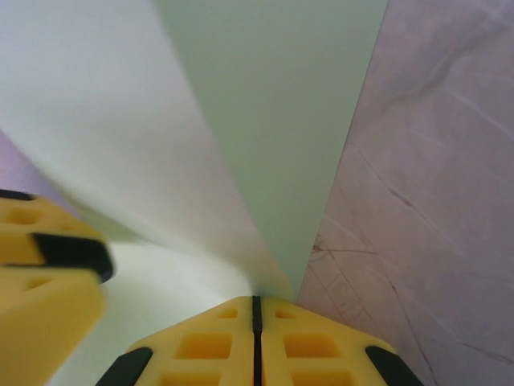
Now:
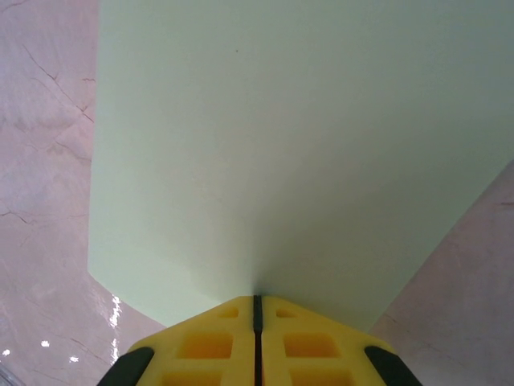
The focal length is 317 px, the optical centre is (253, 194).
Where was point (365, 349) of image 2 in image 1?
on the gripper
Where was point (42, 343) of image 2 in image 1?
out of view
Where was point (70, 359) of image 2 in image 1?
out of view
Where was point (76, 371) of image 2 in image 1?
out of view
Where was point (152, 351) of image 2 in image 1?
on the gripper
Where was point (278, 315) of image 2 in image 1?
on the gripper
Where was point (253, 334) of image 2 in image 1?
on the gripper
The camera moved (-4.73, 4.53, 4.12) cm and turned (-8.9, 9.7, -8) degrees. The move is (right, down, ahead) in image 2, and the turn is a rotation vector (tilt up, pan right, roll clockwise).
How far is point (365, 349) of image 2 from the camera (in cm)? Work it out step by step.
Match in image 1: it moves with the camera, so can't triangulate
Depth by eye ≈ 6.2 cm
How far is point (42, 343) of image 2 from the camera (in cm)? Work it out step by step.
Match in image 1: out of view, so can't triangulate
Depth by eye ≈ 18.4 cm
